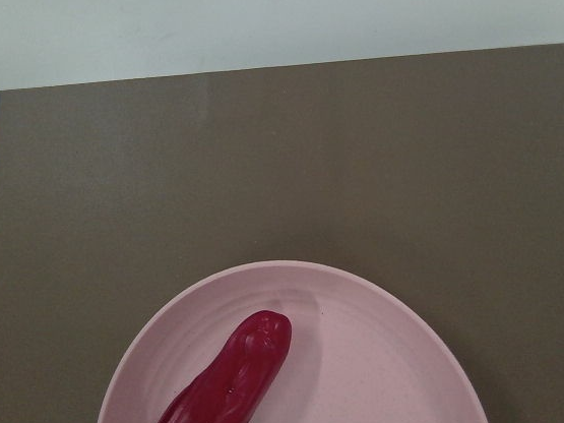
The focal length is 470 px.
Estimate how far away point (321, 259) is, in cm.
27.2
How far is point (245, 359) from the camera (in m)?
0.238
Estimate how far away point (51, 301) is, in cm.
30.7
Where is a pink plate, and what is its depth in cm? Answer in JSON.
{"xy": [367, 370], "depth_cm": 24.7}
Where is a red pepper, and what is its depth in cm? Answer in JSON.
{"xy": [215, 406], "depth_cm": 23.2}
